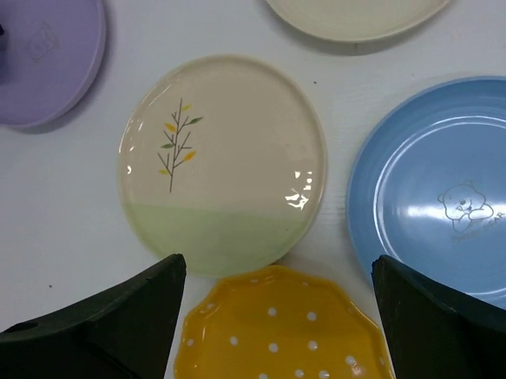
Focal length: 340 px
**Question:** In the wrist camera image, does the purple plate at pixel column 53, row 42 need to be moved right or left to be at the light blue plate at pixel column 452, row 194?
**Answer:** right

**Question:** To drag the purple plate at pixel column 53, row 42 across to the light blue plate at pixel column 452, row 194, does it go up or down in the image?
**Answer:** down

**Question:** As the picture shows it, must the small bear drawing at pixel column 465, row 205 be moved right or left so that it lines up with the unmoving gripper?
**Answer:** left

**Question:** To be placed on the small bear drawing, does the purple plate at pixel column 53, row 42 have to go down or up in the frame?
**Answer:** down

